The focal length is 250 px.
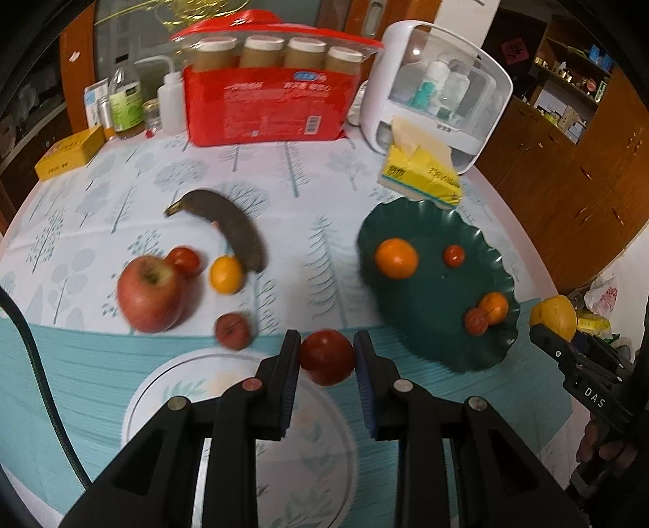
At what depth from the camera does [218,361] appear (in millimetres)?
188

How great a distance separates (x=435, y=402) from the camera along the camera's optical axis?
0.063m

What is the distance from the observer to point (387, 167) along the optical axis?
1.125 ft

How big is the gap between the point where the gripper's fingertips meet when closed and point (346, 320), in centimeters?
10.6

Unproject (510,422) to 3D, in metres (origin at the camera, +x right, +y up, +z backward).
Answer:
(0.224, -0.175, -0.194)

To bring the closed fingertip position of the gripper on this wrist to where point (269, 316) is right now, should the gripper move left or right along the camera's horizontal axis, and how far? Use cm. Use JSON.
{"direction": "left", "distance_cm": 4.8}

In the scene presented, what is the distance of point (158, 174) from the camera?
0.296 metres

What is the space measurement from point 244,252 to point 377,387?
18.7cm

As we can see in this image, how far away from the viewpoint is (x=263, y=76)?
0.869 feet

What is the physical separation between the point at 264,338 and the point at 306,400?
0.064m

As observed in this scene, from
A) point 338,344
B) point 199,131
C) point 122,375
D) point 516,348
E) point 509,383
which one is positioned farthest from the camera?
point 199,131

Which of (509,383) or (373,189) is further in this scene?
(373,189)

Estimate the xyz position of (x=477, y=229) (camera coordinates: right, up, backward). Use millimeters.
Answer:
(232, 70, -321)

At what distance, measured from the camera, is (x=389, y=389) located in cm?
7.3

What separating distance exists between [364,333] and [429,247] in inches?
9.12

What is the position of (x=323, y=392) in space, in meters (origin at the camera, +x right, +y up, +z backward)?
(0.000, -0.097, -0.193)

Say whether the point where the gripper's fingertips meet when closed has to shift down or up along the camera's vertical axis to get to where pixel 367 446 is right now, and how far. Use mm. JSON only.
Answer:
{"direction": "down", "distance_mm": 109}

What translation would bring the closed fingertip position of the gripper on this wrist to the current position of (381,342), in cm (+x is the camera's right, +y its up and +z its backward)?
(5.5, -2.9, -9.7)

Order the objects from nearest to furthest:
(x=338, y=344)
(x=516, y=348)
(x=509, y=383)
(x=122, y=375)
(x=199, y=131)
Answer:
1. (x=338, y=344)
2. (x=122, y=375)
3. (x=509, y=383)
4. (x=516, y=348)
5. (x=199, y=131)

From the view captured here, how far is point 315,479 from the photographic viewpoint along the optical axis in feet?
0.490

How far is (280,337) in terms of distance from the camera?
212mm

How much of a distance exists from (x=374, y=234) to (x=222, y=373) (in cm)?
21.2

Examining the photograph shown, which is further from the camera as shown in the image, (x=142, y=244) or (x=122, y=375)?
(x=142, y=244)

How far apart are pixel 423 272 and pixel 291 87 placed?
325 millimetres

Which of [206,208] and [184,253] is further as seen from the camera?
[206,208]

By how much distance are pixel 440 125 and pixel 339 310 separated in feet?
1.218

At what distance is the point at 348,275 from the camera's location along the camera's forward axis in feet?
0.863
